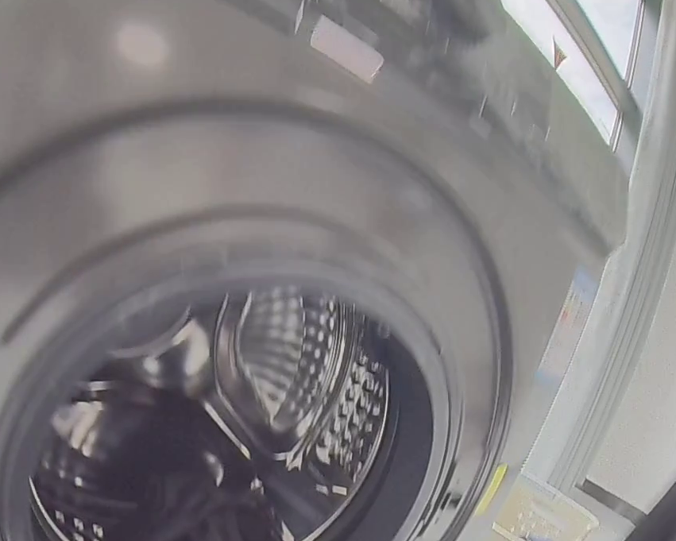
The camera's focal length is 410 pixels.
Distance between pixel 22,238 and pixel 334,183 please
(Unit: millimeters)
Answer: 150 millimeters
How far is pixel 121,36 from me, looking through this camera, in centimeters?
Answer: 15.0 centimeters
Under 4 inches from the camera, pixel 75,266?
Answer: Nope
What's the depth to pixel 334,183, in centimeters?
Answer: 22.0 centimeters
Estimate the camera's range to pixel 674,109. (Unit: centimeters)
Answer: 174.0 centimeters
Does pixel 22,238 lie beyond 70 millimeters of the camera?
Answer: Yep
